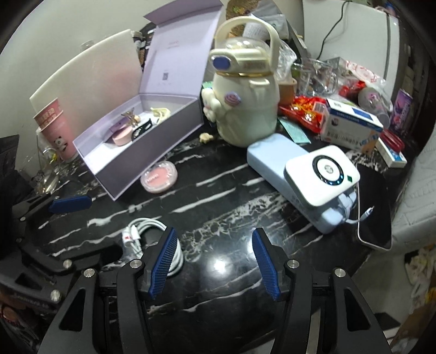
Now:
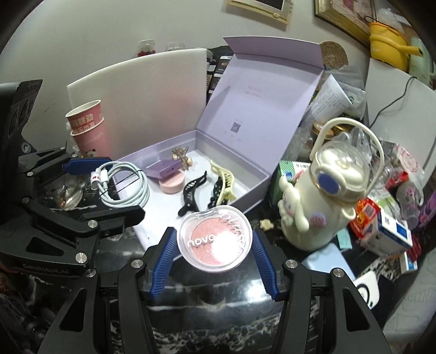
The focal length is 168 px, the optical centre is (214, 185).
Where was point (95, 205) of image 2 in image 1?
[69, 180]
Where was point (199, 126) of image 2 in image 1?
[141, 90]
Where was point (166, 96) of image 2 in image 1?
[107, 75]
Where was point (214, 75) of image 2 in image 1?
[145, 48]
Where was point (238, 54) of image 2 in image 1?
[160, 24]
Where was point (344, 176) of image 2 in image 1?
[237, 53]
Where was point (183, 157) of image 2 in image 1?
[130, 116]
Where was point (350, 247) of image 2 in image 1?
[308, 141]
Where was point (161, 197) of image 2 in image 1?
[116, 150]
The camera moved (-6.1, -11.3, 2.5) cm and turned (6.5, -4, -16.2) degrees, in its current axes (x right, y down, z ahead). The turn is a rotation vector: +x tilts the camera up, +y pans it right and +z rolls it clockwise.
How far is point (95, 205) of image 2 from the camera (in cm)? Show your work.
Match in image 1: (69, 180)
Lens distortion: too large to triangulate
Depth by eye ≈ 28.7 cm
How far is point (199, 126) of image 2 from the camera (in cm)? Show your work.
Match in image 1: (141, 90)
Lens distortion: too large to triangulate
Depth by eye ≈ 38.6 cm
